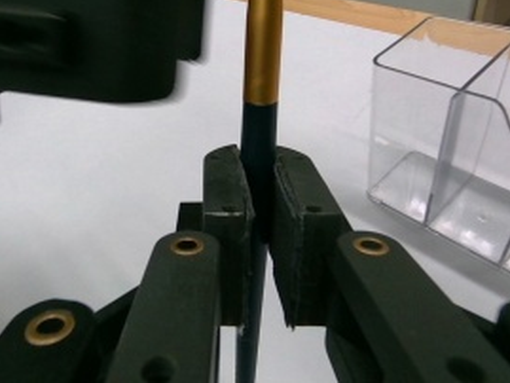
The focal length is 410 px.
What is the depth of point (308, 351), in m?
0.205
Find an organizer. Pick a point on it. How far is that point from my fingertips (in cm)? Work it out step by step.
Where the fingertips would meet: at (249, 179), depth: about 11.2 cm
Organizer: at (495, 145), depth: about 17.9 cm
Ahead = object depth - fingertip depth = 17.9 - 11.2 = 6.7 cm
Right of the fingertips: about 11.3 cm
Down from the fingertips: about -1.1 cm
Total distance = sqrt(ahead^2 + right^2 + down^2) = sqrt(6.7^2 + 11.3^2 + (-1.1)^2) = 13.2 cm
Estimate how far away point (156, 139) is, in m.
0.364
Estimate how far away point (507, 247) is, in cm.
20.6
